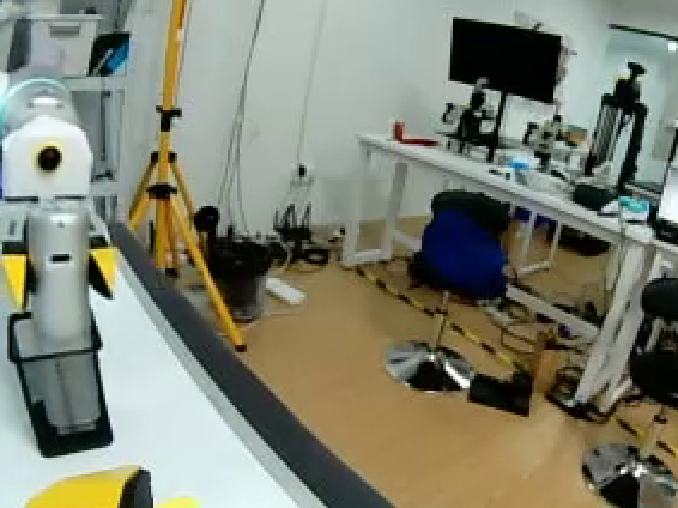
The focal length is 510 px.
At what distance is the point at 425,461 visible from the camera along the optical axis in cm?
148.2

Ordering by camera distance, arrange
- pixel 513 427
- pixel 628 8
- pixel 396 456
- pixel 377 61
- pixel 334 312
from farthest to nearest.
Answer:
pixel 628 8, pixel 377 61, pixel 334 312, pixel 513 427, pixel 396 456

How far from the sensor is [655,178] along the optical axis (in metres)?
4.934

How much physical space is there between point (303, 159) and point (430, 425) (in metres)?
1.951

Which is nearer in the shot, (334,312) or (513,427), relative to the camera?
(513,427)

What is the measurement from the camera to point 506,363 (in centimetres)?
208.9

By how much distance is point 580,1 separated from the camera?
4.401 m

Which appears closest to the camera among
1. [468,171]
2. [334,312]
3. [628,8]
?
[468,171]

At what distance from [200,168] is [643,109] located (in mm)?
3437

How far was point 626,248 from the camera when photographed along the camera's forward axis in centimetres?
155.4

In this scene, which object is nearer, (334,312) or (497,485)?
(497,485)

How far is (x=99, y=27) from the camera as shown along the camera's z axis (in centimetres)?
181.1

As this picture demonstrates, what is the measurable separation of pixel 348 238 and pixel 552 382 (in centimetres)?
144.5

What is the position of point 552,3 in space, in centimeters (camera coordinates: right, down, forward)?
(194.5, -244.4, 411.8)

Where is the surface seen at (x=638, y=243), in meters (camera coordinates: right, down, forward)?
(1.008, -0.040, 1.499)

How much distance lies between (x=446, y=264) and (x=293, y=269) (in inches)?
48.01

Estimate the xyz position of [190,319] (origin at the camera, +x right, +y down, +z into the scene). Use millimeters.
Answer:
(-185, 79, 603)

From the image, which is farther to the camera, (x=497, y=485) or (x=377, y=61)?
(x=377, y=61)

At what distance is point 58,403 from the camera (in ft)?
1.136

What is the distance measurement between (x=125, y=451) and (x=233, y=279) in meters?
1.724

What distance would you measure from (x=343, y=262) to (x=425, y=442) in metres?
1.455

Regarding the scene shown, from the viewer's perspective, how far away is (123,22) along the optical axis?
1.874m

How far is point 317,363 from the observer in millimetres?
1953
